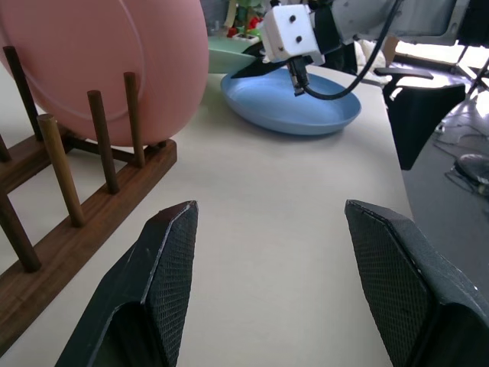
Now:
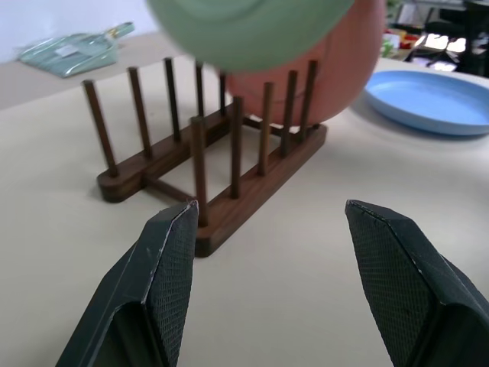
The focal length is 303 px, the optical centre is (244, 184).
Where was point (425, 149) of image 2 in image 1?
[284, 153]
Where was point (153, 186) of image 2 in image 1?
out of view
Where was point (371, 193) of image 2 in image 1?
[225, 218]
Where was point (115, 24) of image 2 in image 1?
out of view
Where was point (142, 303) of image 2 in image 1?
on the gripper
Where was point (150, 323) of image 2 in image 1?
on the gripper
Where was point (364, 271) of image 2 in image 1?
on the gripper
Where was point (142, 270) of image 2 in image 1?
on the gripper
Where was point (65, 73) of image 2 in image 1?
out of view
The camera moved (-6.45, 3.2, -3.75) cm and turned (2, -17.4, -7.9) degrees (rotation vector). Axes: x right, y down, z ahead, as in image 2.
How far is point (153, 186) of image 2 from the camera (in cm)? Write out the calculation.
In image 1: out of view, so can't triangulate
Estimated depth ≈ 26.4 cm
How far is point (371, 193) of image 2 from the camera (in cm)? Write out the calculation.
In image 1: (225, 218)
Lens distortion: small
Corrected for the turn = (225, 218) rotated by (-2, 17.4, 7.9) degrees = (313, 233)
Parallax in x = 313 − 371 = -58 px
Pixels from centre = 313 − 244 = 69 px
Depth = (focal length × move right − pixels from centre × move ahead) ÷ parallax = (303 × (-6.45) − 69 × (-3.75)) ÷ (-58) = (-1954.35 − (-258.75)) ÷ (-58) = -1695.6 ÷ (-58) = 29.2 cm
